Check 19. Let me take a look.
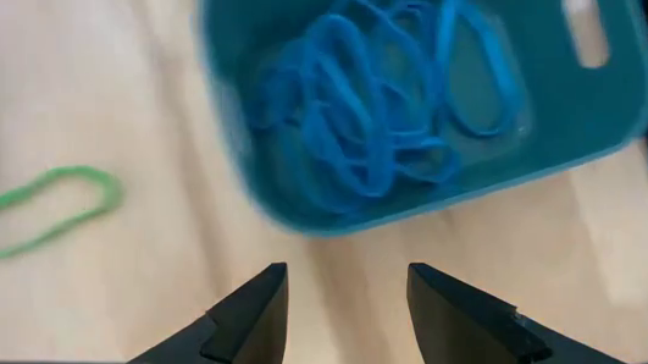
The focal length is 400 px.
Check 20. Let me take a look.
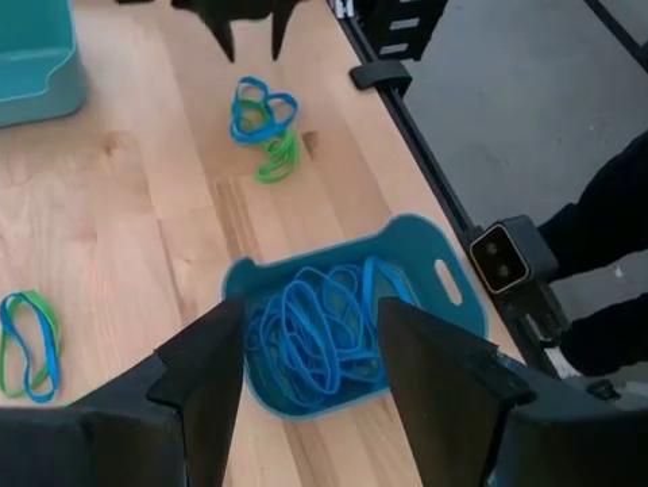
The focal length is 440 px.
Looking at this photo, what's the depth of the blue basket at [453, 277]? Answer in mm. 291 millimetres or so.
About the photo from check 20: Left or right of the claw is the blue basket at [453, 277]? Right, that's it.
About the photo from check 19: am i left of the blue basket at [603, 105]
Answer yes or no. Yes.
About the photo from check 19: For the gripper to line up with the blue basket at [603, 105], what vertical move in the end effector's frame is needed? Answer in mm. Estimate: 44 millimetres up.
